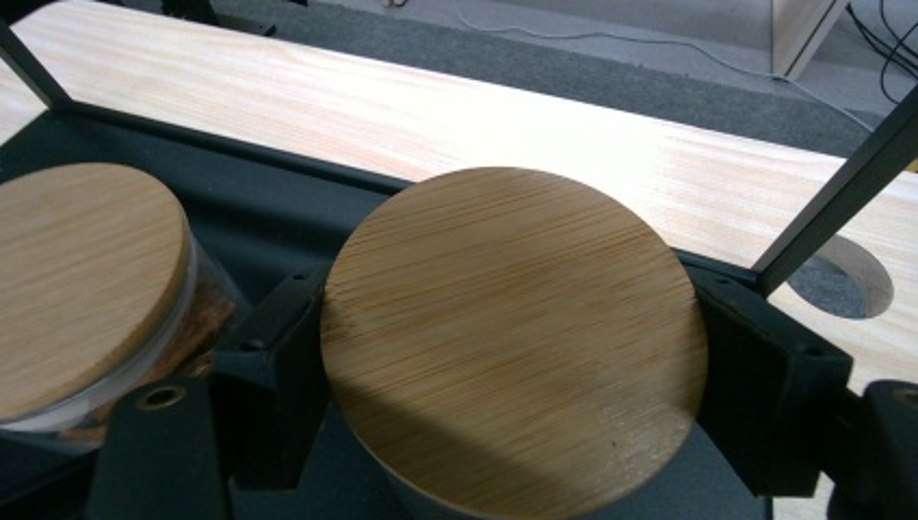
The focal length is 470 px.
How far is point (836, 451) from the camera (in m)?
0.065
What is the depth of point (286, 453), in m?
0.071
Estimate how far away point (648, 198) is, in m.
0.247
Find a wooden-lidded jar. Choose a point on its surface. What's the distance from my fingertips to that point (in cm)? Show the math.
Where the fingertips would meet: pixel (495, 287), depth ~ 11.2 cm
Wooden-lidded jar: pixel (514, 339), depth ~ 8.1 cm
Ahead = object depth - fingertip depth = 8.1 - 11.2 = -3.1 cm
Right of the fingertips ~ 0.1 cm
Down from the fingertips ~ 0.7 cm
Distance = sqrt(ahead**2 + right**2 + down**2) = sqrt((-3.1)**2 + 0.1**2 + 0.7**2) = 3.2 cm
